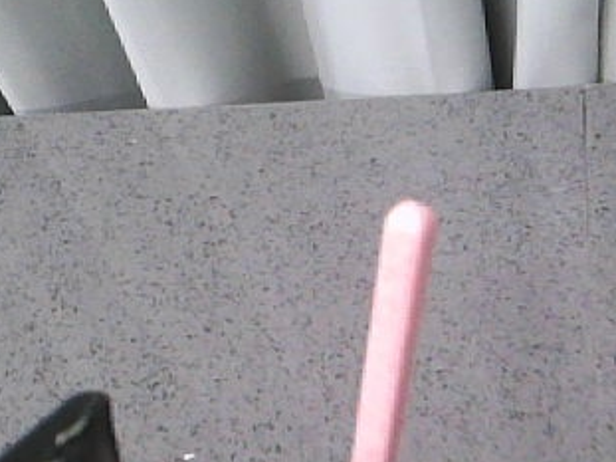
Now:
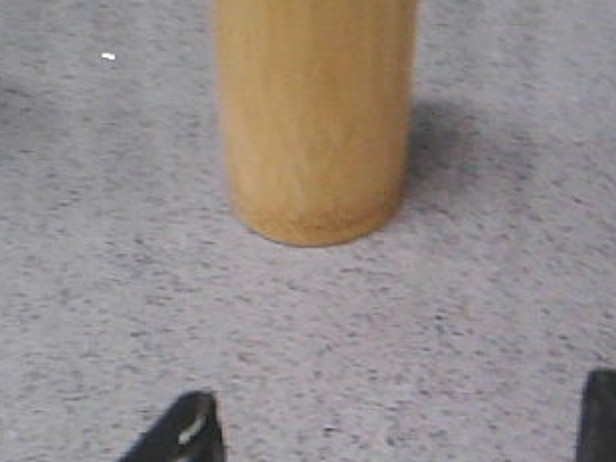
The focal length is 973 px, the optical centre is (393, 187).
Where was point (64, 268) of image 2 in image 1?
out of view
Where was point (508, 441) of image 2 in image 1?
out of view
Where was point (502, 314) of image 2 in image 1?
out of view
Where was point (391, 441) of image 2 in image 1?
out of view
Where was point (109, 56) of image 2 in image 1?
out of view
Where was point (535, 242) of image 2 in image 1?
out of view
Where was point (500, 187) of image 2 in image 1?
out of view
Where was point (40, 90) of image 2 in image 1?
out of view
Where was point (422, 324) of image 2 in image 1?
out of view
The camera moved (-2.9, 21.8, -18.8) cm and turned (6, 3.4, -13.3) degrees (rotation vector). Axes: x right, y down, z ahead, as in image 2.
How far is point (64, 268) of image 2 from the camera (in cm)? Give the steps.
Same point in image 1: out of view, so can't triangulate
Depth ~ 39.2 cm
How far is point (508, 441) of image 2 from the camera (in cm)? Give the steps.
Same point in image 1: out of view, so can't triangulate
Depth ~ 34.2 cm
